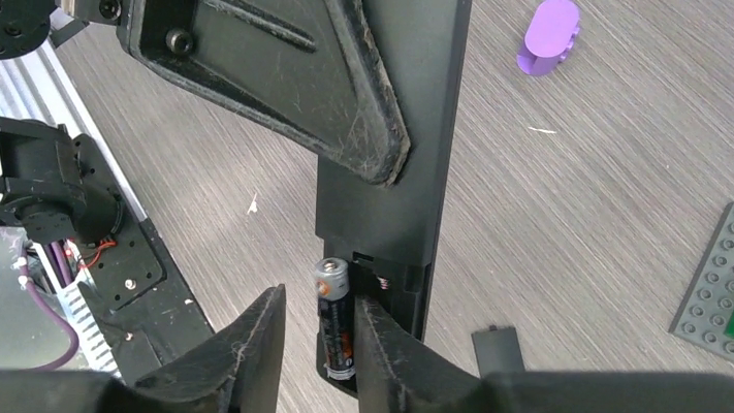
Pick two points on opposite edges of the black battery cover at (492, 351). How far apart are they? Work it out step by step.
Physical span ≈ 3.8 cm
Endpoints: (476, 355), (519, 345)
Apparent span = √((519 - 476)² + (355 - 345)²) = 44 px
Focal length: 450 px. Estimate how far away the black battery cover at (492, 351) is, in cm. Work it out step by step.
Distance from the camera = focal length × physical span / apparent span = 450 × 3.8 / 44 = 38.9 cm
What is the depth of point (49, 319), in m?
0.469
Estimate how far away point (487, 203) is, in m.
0.421
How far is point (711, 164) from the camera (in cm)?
39.7
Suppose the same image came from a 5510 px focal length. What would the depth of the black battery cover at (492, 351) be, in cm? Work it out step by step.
Distance from the camera = focal length × physical span / apparent span = 5510 × 3.8 / 44 = 475.9 cm
